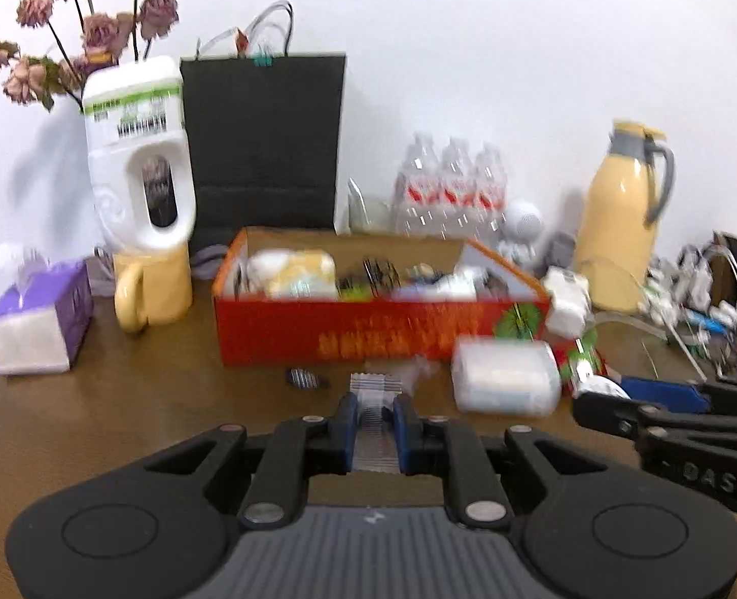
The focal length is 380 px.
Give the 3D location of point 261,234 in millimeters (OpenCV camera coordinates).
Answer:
(-144, -89, 493)

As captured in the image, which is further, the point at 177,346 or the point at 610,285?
the point at 610,285

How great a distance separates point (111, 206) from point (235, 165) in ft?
0.708

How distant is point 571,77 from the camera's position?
22.60 inches

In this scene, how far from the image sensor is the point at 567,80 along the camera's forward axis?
22.69 inches

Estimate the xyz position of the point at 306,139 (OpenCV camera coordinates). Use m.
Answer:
(-0.086, -0.221, 0.487)

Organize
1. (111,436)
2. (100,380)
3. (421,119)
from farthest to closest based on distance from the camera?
1. (421,119)
2. (100,380)
3. (111,436)

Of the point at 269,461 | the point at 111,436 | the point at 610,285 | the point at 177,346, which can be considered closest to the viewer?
the point at 269,461

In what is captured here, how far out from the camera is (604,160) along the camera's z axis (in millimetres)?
504

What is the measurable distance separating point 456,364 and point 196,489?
27.4cm

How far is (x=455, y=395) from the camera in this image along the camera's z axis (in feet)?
0.994

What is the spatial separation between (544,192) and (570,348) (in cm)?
45.6

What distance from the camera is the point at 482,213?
2.040 feet

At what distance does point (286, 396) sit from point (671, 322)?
24.25 inches

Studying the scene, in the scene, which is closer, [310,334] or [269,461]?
[269,461]

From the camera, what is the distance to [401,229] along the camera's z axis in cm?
63.0

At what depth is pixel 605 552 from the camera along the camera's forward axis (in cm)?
4.1

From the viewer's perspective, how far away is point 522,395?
0.278 meters

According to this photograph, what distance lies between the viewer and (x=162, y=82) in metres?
0.292

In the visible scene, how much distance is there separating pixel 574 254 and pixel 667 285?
21.0 cm

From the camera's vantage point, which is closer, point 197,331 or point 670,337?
point 197,331

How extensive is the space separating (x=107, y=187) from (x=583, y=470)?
0.419m

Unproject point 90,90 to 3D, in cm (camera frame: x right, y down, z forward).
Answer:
(-27.9, -21.1, 25.8)
